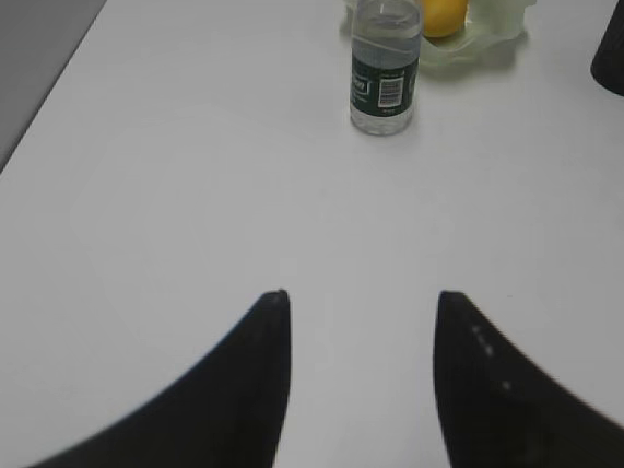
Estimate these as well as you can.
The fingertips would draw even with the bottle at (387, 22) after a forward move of 13 inches.
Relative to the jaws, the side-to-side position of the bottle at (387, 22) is 1 inch right.
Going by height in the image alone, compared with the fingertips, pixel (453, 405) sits lower.
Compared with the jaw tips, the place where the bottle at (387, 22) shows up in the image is higher.
